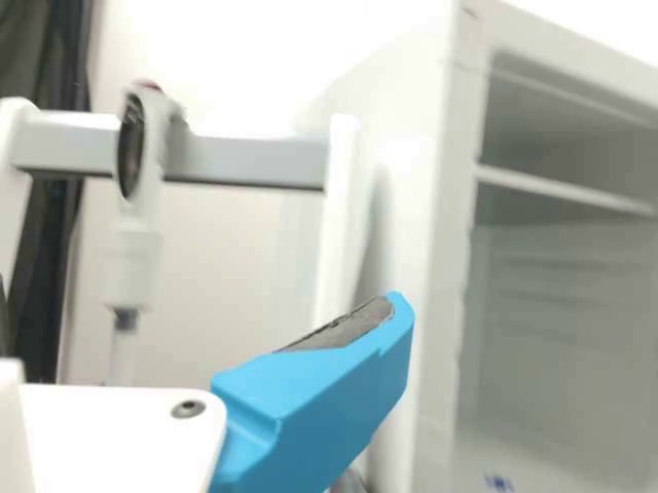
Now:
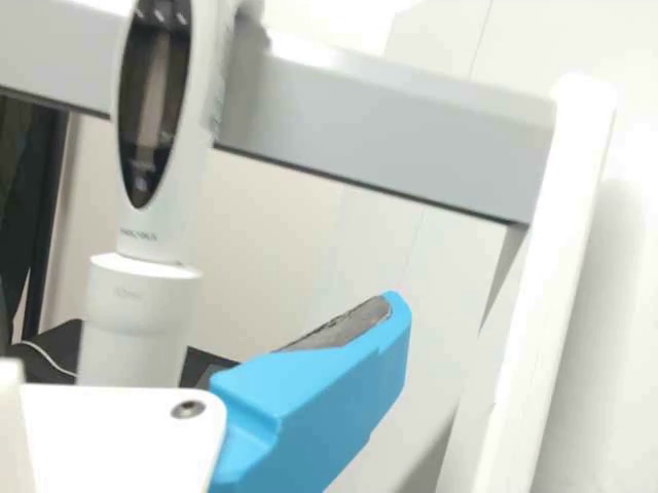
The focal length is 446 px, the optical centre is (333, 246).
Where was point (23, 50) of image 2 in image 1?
[66, 150]
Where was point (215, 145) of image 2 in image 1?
[165, 178]
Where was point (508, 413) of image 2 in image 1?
[326, 277]
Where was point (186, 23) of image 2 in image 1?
[145, 120]
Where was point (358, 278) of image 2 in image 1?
[294, 286]
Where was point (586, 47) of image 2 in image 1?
[366, 108]
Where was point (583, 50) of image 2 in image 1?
[365, 110]
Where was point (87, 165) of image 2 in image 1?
[88, 274]
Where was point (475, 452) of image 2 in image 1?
[316, 303]
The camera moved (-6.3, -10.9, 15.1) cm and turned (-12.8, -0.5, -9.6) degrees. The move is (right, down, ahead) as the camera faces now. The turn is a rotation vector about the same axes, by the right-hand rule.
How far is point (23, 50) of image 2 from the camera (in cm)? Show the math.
In image 1: (66, 150)
Lens distortion: small
With the camera's turn undone = (66, 150) rotated by (12.8, 0.5, 9.6) degrees = (78, -9)
Parallax in y = -9 − 50 = -59 px
Pixels from centre = -9 − 246 = -255 px
Depth = (focal length × move down − pixels from centre × move ahead) / parallax = (446 × (-10.9) − (-255) × 15.1) / (-59) = (-4861.4 − (-3850.5)) / (-59) = -1010.9 / (-59) = 17.1 cm
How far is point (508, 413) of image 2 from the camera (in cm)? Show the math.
In image 1: (326, 277)
Lens distortion: small
With the camera's turn undone = (326, 277) rotated by (12.8, 0.5, 9.6) degrees = (333, 176)
Parallax in y = 176 − 413 = -237 px
Pixels from centre = 176 − 246 = -70 px
Depth = (focal length × move down − pixels from centre × move ahead) / parallax = (446 × (-10.9) − (-70) × 15.1) / (-237) = (-4861.4 − (-1057)) / (-237) = -3804.4 / (-237) = 16.1 cm
